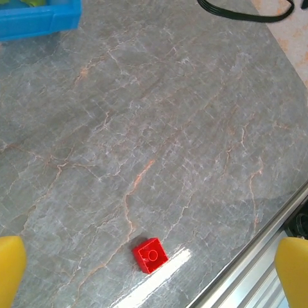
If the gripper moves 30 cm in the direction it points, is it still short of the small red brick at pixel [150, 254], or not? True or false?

false

